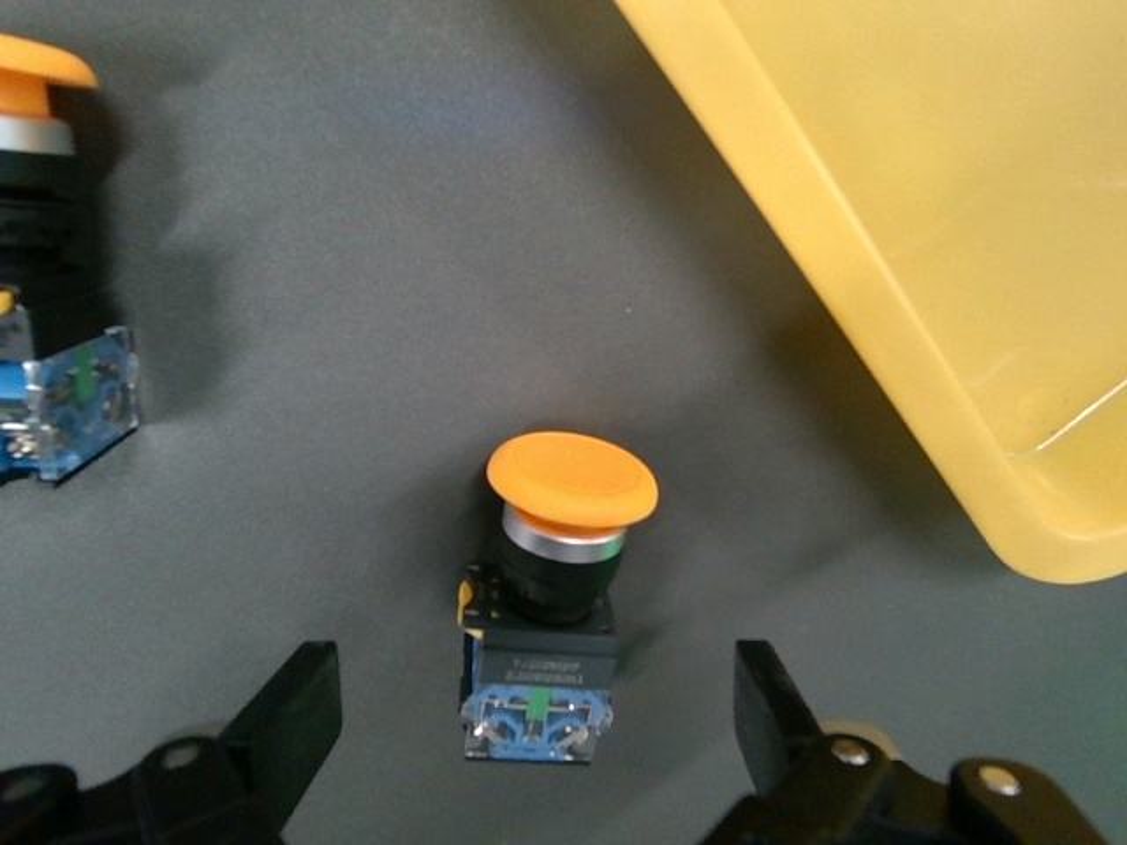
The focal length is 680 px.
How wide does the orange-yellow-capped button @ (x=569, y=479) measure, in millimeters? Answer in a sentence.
From the image, the width of the orange-yellow-capped button @ (x=569, y=479) is estimated at 39mm.
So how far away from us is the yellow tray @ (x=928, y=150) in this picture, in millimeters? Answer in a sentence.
The distance from the camera to the yellow tray @ (x=928, y=150) comes out to 161mm.
